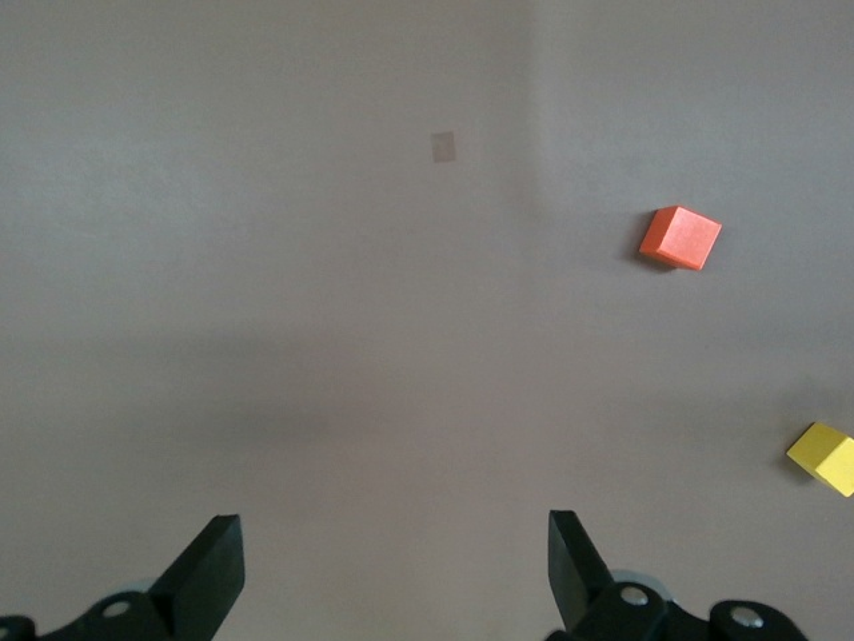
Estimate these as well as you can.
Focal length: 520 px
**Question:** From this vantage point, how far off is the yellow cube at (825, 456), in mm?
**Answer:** That's 537 mm.

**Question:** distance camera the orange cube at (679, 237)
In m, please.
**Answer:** Approximately 0.498 m.

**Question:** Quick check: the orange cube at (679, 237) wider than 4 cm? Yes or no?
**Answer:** yes

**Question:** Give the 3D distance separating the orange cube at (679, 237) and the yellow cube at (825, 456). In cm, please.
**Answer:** Approximately 28.4 cm.

